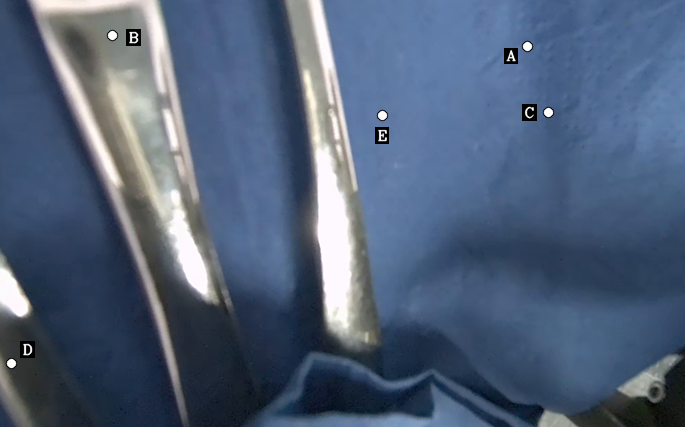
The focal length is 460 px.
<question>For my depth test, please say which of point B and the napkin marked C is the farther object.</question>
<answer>the napkin marked C</answer>
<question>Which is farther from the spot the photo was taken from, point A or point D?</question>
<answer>point A</answer>
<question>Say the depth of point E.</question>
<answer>approx. 7.0cm</answer>
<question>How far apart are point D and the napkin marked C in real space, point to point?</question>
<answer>approx. 8.3cm</answer>
